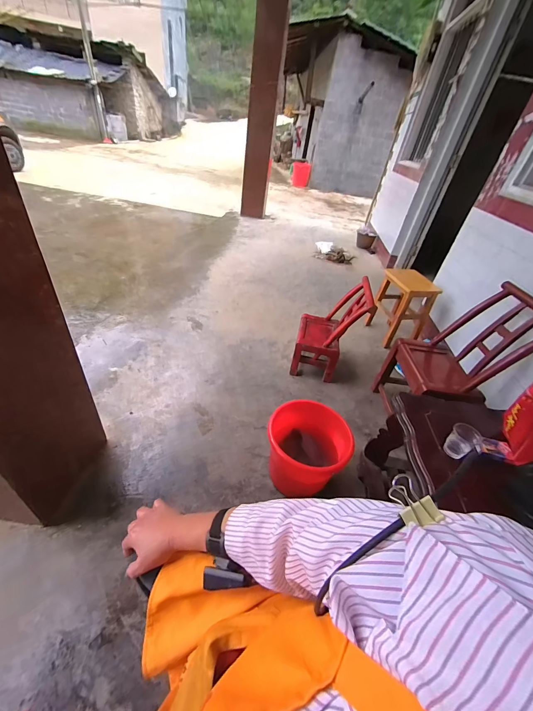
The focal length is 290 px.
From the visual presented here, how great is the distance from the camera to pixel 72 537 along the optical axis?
0.925m

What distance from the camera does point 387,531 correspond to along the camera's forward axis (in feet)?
0.654

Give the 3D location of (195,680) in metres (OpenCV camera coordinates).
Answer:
(-0.082, 0.377, 0.330)

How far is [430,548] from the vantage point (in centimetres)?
17.1

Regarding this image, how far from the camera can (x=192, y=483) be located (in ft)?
3.551

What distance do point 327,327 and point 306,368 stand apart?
10.62 inches

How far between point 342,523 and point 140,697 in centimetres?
89.0

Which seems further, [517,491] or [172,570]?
[517,491]

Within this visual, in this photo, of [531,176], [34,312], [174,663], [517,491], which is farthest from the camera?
[531,176]

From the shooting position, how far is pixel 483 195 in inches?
59.89

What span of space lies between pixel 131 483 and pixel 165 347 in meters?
0.845

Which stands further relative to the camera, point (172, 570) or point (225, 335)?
point (225, 335)

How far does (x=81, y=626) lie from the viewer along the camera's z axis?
30.70 inches

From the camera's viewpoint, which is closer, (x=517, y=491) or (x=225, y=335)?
(x=517, y=491)

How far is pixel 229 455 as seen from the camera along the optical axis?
117.9 centimetres

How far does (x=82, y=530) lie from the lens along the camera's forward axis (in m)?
0.943

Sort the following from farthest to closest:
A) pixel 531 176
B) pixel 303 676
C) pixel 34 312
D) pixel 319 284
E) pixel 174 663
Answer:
pixel 319 284 → pixel 531 176 → pixel 34 312 → pixel 174 663 → pixel 303 676

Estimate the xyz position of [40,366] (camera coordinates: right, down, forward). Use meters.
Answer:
(-0.615, 0.030, 0.777)

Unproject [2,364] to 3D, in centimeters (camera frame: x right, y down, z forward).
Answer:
(-62.8, 2.2, 67.8)

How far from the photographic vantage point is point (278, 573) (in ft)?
1.165

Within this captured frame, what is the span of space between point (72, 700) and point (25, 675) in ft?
0.442

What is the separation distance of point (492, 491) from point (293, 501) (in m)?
0.579

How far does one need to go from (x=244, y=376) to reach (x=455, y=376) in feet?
3.355
